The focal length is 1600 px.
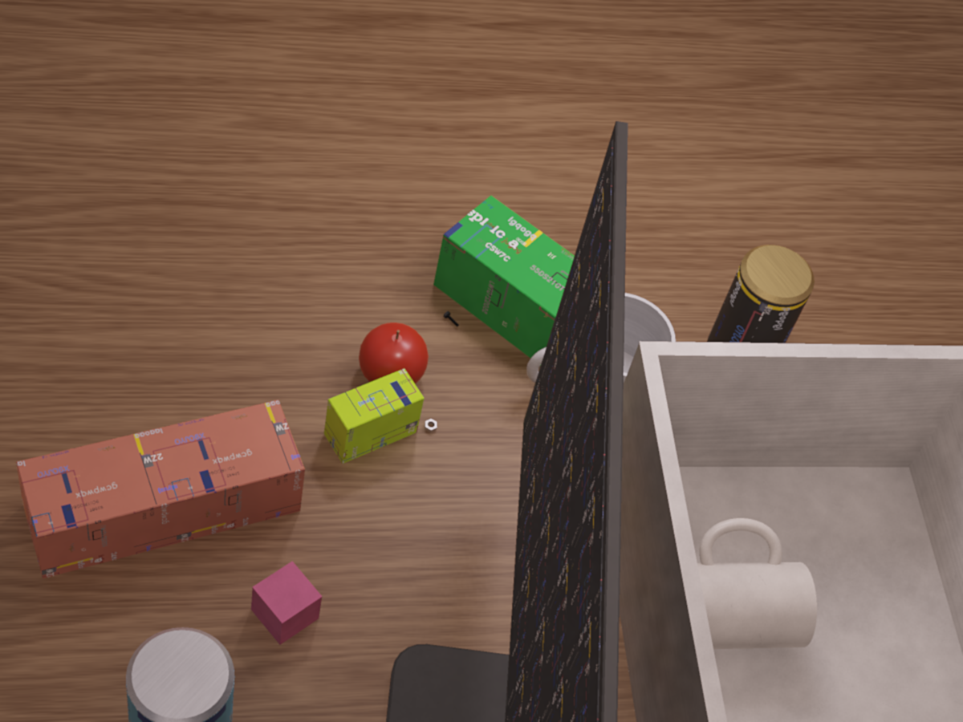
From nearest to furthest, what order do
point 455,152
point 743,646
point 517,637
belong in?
point 517,637 → point 743,646 → point 455,152

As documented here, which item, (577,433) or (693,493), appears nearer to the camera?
(577,433)

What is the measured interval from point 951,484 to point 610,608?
630mm

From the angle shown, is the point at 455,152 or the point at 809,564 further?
the point at 455,152

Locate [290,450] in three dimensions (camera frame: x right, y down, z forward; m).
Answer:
(-0.152, 0.071, 1.272)

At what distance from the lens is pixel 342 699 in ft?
4.026

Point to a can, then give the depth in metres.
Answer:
(764, 298), 1.371 metres

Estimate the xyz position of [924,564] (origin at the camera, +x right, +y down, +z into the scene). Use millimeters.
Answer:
(381, 175, 1375)

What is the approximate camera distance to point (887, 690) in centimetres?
129.9

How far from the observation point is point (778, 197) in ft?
5.280

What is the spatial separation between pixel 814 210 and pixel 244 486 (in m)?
0.679

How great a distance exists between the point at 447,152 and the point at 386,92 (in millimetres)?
96

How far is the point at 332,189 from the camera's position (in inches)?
60.13

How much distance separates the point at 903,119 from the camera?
1.704 m

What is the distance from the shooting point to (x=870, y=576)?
136.0cm

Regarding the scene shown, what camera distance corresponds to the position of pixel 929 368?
1.304 meters

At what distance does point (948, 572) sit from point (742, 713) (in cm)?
23.2

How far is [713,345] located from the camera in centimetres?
126.6
